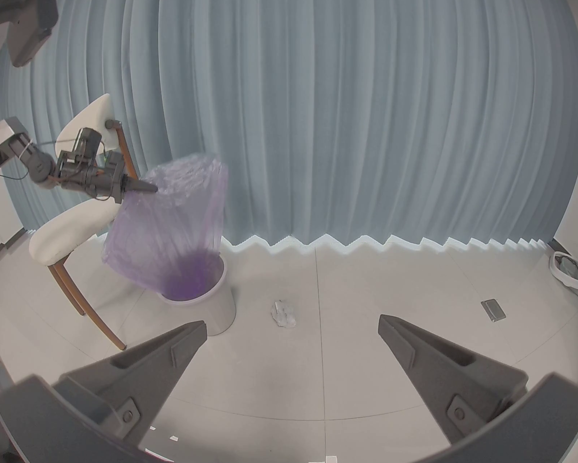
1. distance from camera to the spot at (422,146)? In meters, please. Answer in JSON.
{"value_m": 0.63}
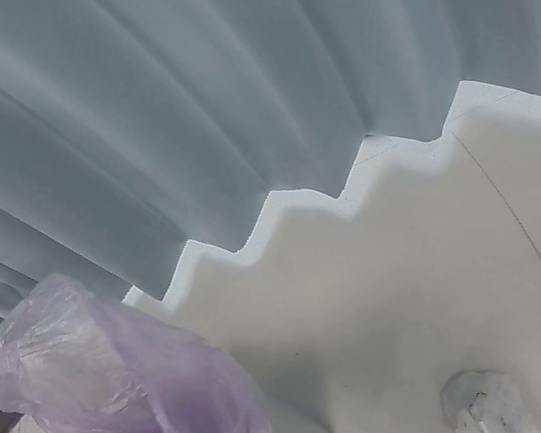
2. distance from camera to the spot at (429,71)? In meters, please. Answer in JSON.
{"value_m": 0.44}
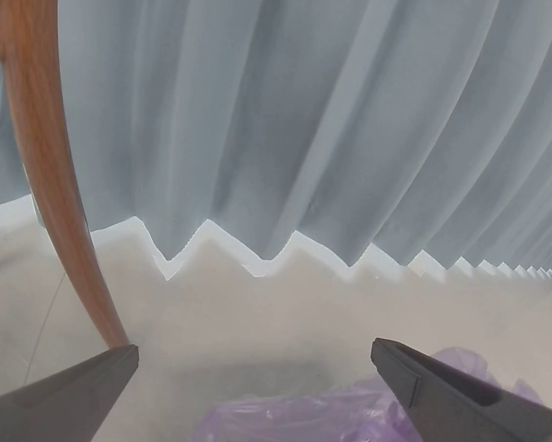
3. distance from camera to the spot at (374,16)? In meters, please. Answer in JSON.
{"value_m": 0.25}
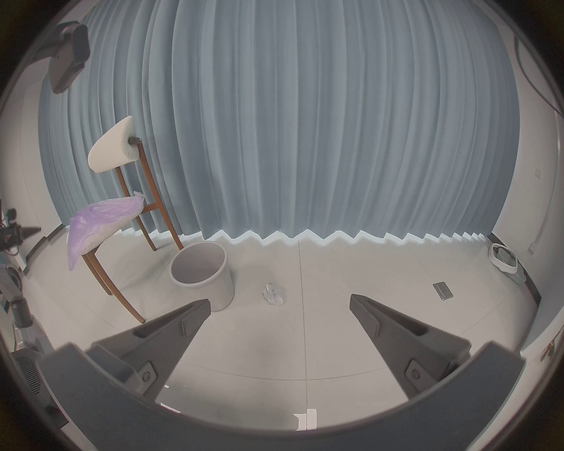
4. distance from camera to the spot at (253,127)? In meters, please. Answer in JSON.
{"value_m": 0.61}
